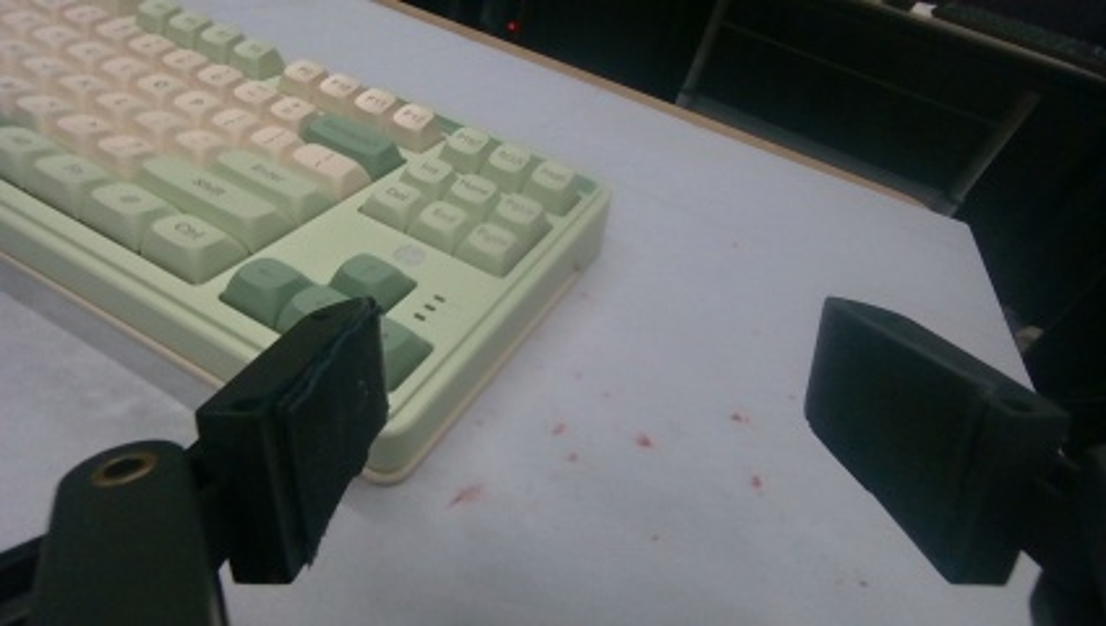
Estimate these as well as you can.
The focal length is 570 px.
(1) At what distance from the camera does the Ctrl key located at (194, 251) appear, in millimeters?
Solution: 157 millimeters
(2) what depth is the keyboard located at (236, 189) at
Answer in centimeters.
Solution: 18.0 centimeters
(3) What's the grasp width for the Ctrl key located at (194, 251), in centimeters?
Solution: 2.3 centimeters
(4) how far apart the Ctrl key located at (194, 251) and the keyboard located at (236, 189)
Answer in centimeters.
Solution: 3.3 centimeters
